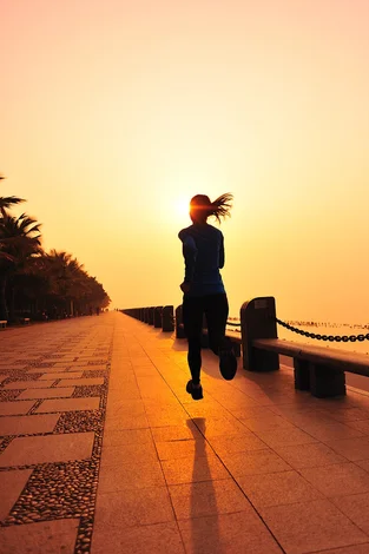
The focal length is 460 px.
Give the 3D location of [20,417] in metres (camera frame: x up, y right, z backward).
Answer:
(-1.48, -1.72, -4.92)

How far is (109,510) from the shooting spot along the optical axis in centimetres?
255

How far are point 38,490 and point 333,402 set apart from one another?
10.7 feet

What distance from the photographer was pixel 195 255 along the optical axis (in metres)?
4.76

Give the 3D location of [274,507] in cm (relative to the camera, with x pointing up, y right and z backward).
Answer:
(-125, 49, -250)

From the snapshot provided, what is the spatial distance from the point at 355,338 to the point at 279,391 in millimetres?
1427

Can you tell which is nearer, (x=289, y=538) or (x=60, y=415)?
(x=289, y=538)

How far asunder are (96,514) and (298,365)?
3701 mm

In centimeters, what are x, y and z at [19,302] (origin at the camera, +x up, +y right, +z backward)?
(-281, -1826, -5162)

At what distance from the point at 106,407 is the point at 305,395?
7.57ft

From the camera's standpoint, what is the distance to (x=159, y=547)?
215 cm

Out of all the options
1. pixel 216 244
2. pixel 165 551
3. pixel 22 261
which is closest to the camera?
pixel 165 551

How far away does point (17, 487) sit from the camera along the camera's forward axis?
9.69ft

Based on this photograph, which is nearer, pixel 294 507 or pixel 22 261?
pixel 294 507

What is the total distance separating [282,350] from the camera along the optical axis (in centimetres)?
599

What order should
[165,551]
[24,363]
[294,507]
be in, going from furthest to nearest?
[24,363]
[294,507]
[165,551]

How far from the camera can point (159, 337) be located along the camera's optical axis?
17.2 meters

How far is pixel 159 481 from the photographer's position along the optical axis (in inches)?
117

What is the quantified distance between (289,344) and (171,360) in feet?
14.1

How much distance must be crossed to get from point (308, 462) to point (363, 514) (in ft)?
2.62

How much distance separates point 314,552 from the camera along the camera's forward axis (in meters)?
2.03

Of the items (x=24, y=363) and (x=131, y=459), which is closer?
(x=131, y=459)

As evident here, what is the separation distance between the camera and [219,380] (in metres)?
6.96
